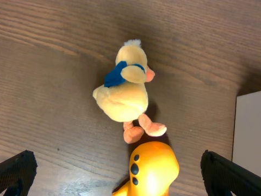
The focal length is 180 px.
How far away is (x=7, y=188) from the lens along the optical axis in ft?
0.25

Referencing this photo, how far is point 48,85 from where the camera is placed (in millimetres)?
280

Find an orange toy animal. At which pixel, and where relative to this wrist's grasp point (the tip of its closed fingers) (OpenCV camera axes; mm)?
(152, 170), offset (35, 55, 125)

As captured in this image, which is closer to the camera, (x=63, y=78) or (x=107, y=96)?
(x=107, y=96)

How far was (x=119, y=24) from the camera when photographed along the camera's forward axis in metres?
0.31

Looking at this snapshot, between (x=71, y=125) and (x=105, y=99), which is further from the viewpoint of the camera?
(x=71, y=125)

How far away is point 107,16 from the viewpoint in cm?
31.3

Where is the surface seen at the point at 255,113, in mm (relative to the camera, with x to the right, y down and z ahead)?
(186, 23, 277)

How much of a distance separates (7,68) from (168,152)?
0.28 m

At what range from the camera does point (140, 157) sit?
0.744 ft

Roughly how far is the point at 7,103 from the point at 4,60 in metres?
0.07

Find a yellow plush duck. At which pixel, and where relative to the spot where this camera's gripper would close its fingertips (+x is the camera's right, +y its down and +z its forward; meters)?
[123, 92], offset (-0.001, -0.041, 0.134)

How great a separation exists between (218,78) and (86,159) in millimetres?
261

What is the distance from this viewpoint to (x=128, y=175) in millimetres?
273

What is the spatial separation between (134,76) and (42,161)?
19.1cm

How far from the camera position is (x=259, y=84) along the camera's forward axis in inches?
12.95

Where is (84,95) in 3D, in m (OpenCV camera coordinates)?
(-0.076, -0.004, 0.285)

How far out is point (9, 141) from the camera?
258 millimetres

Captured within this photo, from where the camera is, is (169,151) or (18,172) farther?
(169,151)
